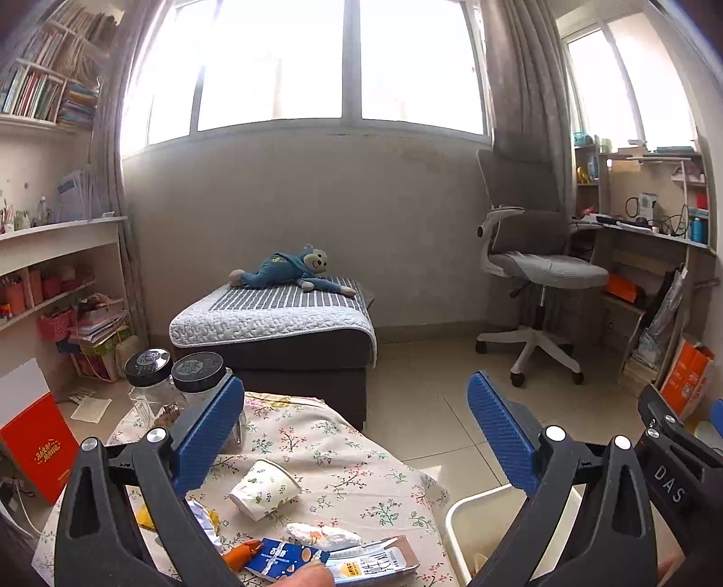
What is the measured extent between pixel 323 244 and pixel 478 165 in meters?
0.882

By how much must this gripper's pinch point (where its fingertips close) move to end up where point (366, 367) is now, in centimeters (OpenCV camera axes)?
(2.7, 14.6, 58.7)

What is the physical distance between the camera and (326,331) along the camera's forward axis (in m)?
0.651

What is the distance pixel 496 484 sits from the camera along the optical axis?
1.767ft

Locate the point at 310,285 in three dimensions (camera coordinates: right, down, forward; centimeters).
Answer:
(-14.7, -4.4, 89.2)

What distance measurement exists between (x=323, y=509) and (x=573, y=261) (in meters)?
1.278

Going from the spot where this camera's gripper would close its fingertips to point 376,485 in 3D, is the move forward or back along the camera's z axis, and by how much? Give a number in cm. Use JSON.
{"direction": "forward", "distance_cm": 21.1}

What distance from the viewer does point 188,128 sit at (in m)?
1.009

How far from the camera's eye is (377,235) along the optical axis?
4.090ft

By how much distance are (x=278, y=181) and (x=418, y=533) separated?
126.5cm

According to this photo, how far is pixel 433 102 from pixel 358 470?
1.530 metres

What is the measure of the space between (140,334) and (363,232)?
124.7 cm

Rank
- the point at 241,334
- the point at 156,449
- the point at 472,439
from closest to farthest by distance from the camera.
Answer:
1. the point at 156,449
2. the point at 241,334
3. the point at 472,439

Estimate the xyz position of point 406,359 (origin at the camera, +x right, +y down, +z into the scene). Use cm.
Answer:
(23.0, 27.4, 122.4)

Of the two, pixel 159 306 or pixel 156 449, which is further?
pixel 159 306

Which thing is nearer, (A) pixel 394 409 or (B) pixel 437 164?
(A) pixel 394 409

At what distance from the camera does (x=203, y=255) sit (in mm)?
1163

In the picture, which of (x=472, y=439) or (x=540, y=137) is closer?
(x=472, y=439)

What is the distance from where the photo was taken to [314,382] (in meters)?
0.704

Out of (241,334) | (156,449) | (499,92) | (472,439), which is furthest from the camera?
(499,92)

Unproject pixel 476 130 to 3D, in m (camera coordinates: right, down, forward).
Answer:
(0.639, -0.895, 1.187)

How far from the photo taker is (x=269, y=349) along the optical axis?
25.82 inches

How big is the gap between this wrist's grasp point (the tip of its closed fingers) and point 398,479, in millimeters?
328

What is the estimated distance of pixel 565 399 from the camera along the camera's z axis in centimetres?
80.6

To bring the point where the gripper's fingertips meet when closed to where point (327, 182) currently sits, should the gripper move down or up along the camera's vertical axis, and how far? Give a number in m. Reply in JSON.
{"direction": "up", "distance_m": 0.548}

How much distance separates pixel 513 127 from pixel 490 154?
0.267 m

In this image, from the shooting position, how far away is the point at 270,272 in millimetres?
935
